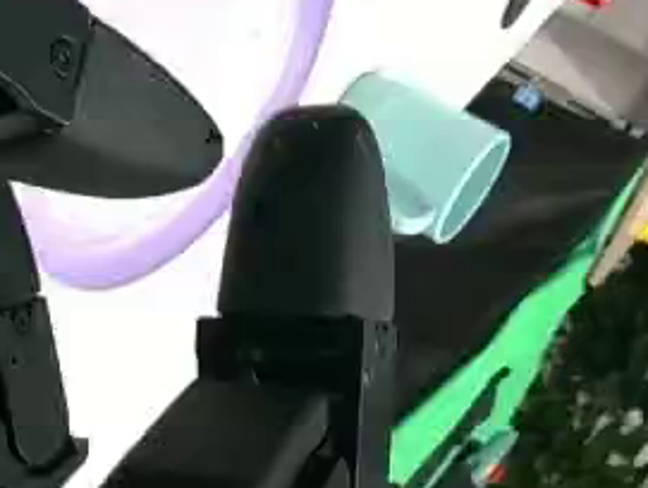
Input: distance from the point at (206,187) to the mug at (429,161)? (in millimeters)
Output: 164 millimeters
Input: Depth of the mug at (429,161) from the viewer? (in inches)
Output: 22.6 inches
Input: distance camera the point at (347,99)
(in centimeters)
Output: 58.0 centimeters
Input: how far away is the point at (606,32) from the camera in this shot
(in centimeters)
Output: 200.6 centimeters
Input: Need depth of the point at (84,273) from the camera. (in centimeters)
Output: 39.4 centimeters
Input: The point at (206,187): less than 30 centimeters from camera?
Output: No
